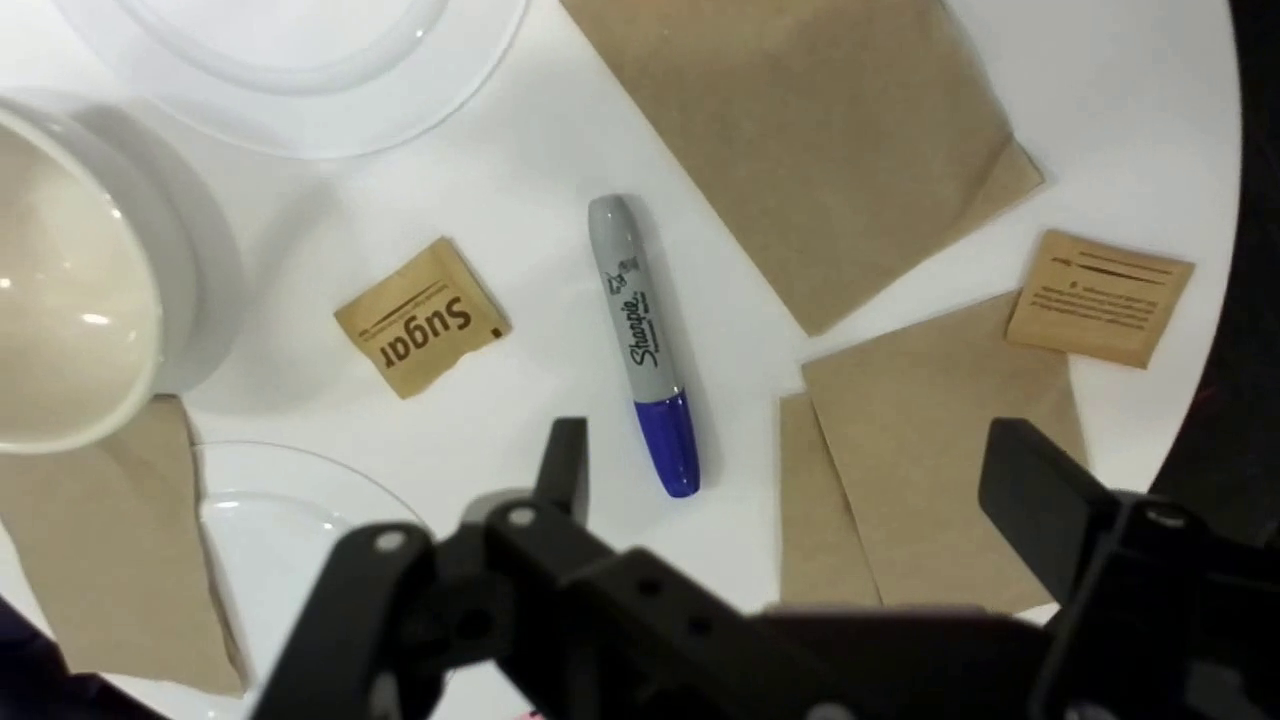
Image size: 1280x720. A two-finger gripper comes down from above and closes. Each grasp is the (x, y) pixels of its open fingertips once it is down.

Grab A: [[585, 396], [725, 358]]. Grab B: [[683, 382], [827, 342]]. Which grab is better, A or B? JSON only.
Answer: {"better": "A", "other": "misses"}

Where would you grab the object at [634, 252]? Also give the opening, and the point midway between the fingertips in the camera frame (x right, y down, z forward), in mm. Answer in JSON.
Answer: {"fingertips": [[601, 363], [697, 341]], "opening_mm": 43, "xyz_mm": [1, -4, 315]}

